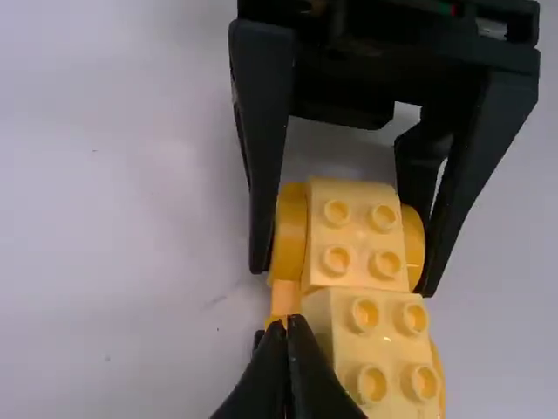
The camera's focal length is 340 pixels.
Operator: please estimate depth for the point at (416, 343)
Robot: 97 millimetres.
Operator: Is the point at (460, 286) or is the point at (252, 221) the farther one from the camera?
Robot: The point at (460, 286).
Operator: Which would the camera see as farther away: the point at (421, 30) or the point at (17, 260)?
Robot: The point at (17, 260).
